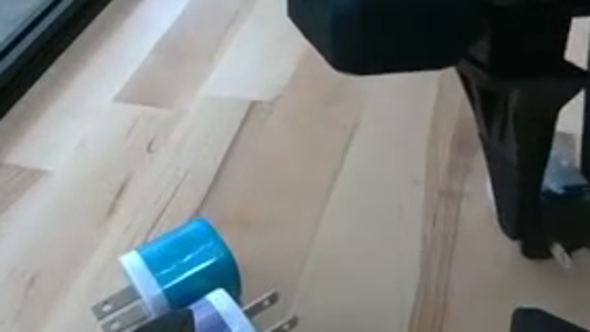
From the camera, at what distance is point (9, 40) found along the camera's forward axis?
374mm

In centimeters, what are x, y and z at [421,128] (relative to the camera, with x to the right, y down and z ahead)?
(5.8, -1.7, 31.5)

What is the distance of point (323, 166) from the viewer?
302 millimetres

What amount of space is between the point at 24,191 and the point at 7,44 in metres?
0.10

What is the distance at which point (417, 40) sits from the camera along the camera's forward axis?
6.73 inches

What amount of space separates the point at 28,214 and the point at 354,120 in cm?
15.4

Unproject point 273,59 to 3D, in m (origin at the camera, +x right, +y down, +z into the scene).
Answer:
(-0.012, -0.057, 0.369)

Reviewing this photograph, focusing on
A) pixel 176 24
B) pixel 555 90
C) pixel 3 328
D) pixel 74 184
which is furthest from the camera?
pixel 176 24

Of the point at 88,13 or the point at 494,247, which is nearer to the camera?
the point at 494,247

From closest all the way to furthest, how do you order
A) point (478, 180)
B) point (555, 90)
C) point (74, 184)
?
point (555, 90), point (478, 180), point (74, 184)

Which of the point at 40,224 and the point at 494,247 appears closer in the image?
the point at 494,247

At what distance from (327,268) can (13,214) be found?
14.5 centimetres

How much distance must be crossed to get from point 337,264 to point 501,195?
66 millimetres

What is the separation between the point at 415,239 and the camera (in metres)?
0.27

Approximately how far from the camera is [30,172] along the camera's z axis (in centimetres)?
32.0

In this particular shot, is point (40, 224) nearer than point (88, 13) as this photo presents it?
Yes

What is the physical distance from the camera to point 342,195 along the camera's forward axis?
0.943 feet

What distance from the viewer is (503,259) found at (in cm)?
25.4

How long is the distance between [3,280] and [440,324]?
0.567 feet

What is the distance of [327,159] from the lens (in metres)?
0.31

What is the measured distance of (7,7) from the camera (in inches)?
88.22

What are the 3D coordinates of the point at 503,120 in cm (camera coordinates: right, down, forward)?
(6.7, -1.5, 22.0)

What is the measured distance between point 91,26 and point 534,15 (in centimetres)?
30.1
